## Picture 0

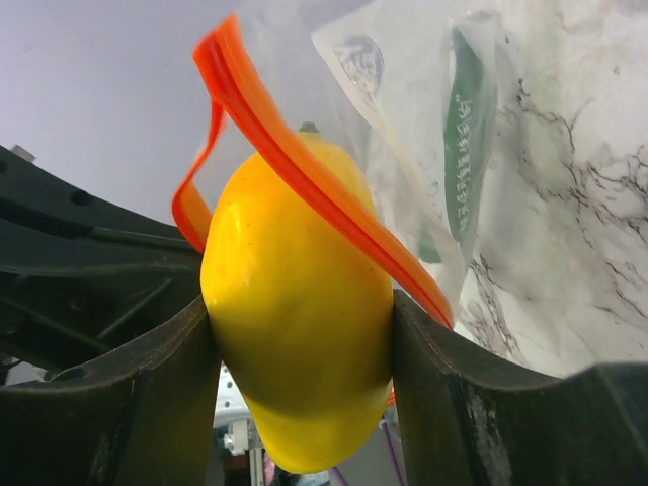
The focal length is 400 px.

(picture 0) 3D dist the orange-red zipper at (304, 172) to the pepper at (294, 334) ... 4.5 centimeters
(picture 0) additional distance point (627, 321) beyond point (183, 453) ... 9.1 centimeters
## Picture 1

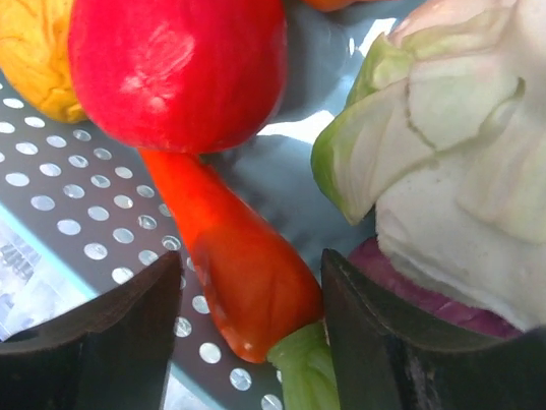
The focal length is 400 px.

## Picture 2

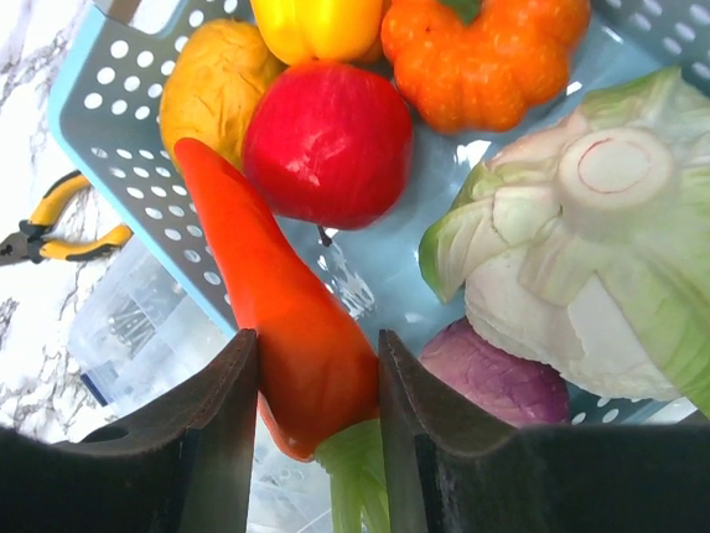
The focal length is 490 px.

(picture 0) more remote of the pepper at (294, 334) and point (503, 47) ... point (503, 47)
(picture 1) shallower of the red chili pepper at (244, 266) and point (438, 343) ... point (438, 343)
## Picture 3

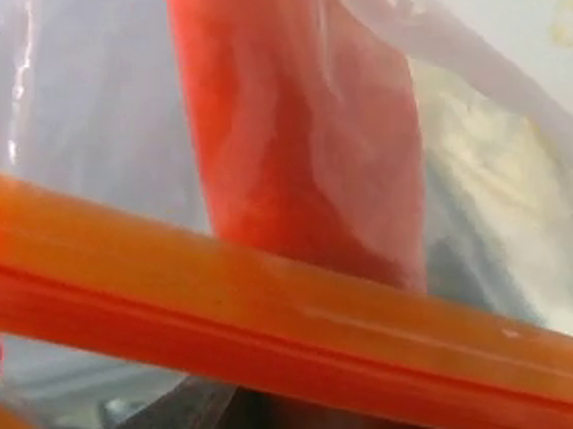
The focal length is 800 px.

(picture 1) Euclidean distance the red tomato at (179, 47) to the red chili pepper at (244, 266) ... 6.9 centimeters
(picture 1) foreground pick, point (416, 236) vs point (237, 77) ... point (416, 236)
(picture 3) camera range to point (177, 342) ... 8.5 centimeters
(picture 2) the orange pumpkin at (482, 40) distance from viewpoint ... 18.5 centimeters
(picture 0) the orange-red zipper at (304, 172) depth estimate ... 10.1 centimeters
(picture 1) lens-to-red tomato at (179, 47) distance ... 11.5 centimeters
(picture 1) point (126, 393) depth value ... 8.9 centimeters
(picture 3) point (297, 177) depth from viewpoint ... 10.7 centimeters
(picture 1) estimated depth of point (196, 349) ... 12.9 centimeters
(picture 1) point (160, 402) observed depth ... 11.6 centimeters
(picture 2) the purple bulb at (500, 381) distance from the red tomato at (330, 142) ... 11.8 centimeters
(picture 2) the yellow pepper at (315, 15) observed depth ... 19.8 centimeters
